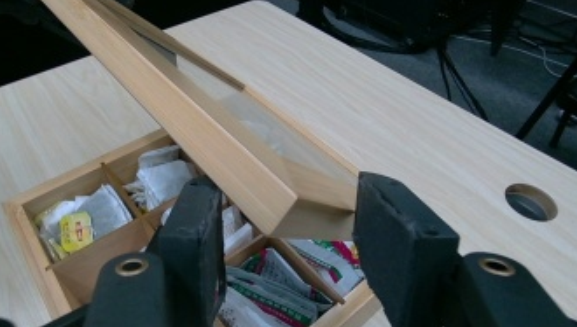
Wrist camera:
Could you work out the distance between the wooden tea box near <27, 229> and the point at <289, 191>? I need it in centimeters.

Going straight from the wooden tea box near <27, 229> to the point at <289, 191> covers 26.1 cm.

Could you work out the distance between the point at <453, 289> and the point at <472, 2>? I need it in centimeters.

Going straight from the point at <453, 289> to the point at <472, 2> covers 216.5 cm.

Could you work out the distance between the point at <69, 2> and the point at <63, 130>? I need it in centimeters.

Going straight from the point at <69, 2> to the point at <63, 130> covers 33.4 cm.

